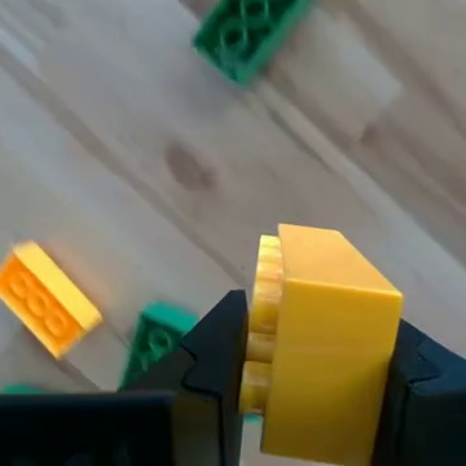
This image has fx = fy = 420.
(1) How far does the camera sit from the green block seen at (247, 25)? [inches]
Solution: roughly 7.8 inches
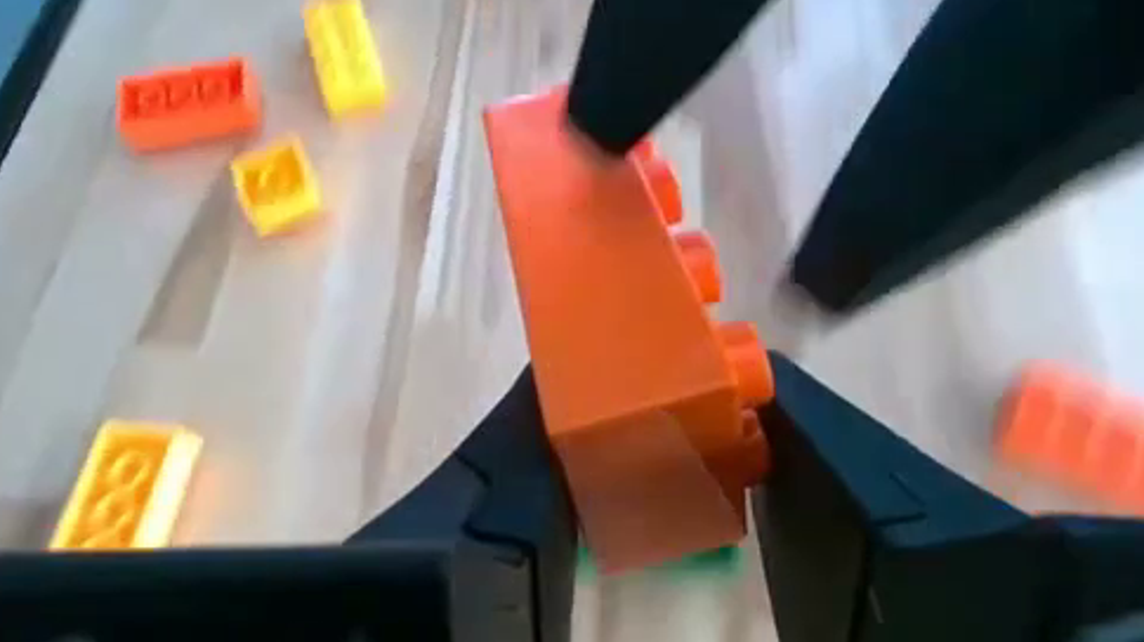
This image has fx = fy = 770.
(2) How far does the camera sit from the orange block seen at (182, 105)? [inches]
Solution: roughly 14.9 inches
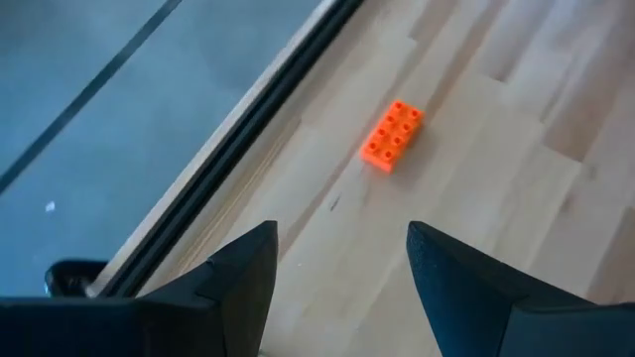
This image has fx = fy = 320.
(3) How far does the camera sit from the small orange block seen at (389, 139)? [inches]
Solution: roughly 11.7 inches
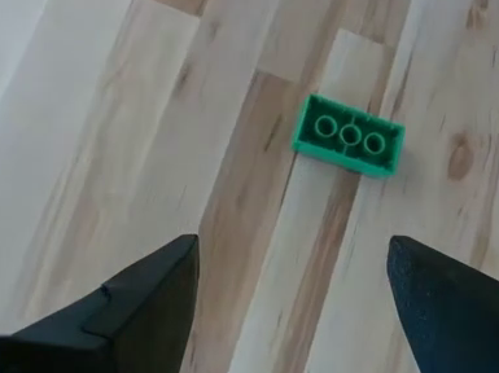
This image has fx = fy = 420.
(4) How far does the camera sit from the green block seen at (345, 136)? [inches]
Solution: roughly 10.4 inches
